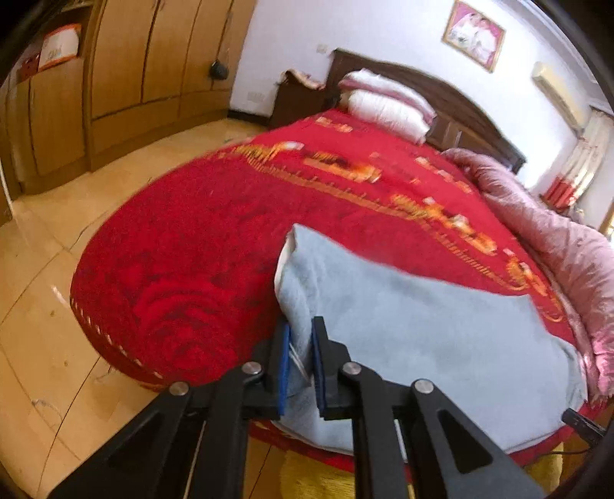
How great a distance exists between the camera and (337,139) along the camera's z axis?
23.87 inches

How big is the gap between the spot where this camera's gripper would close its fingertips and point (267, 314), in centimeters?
3.0

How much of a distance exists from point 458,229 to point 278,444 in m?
0.445

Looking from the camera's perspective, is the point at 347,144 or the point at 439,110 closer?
the point at 347,144

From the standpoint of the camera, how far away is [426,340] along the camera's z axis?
0.161m

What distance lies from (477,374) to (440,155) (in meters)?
1.741

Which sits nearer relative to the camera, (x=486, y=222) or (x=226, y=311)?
(x=226, y=311)

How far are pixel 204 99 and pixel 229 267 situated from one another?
212.3 centimetres

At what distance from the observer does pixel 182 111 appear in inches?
55.61

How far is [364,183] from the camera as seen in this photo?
367 mm

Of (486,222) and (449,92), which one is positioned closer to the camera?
(486,222)

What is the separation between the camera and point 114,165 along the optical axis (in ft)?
3.378

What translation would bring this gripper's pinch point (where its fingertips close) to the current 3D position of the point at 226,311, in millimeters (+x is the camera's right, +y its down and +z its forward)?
(-46, -2, 17)

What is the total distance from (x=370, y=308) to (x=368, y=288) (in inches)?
0.71

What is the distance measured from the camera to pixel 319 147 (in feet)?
1.527

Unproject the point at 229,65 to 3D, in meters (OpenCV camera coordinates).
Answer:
(-0.629, -1.832, 1.551)

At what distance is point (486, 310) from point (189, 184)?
0.370 meters

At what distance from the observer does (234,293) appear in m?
0.159

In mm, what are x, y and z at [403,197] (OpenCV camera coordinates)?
(190, -115, 378)

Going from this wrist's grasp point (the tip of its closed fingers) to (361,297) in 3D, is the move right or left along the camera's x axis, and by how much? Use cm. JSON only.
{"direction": "right", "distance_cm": 4.9}

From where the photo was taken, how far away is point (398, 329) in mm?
162

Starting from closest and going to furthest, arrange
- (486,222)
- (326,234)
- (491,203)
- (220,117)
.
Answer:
(326,234) < (486,222) < (491,203) < (220,117)

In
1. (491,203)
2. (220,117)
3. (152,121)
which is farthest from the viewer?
(220,117)

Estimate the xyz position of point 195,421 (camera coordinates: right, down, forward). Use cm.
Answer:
(-3.2, 5.0, 5.6)

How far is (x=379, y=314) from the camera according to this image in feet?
0.550

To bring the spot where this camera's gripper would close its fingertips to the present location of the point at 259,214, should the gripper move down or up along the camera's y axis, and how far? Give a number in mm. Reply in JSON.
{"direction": "up", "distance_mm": 82}

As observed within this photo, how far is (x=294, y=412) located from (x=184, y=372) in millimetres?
68
